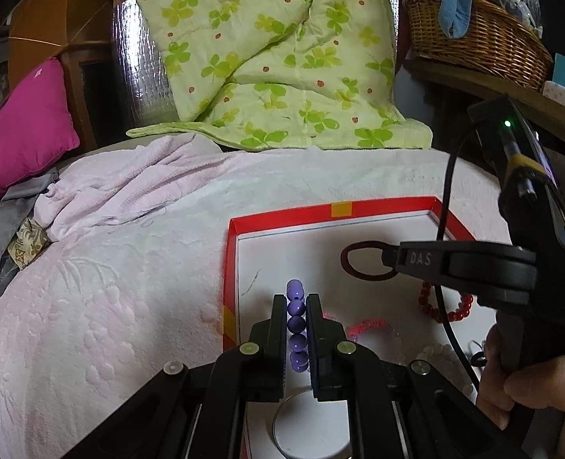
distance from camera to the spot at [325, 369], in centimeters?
6.8cm

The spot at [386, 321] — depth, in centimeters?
17.8cm

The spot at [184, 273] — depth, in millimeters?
244mm

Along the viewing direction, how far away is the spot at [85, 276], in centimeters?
24.9cm

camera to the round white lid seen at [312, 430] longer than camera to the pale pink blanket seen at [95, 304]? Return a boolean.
False

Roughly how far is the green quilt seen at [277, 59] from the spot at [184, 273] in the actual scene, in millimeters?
664mm

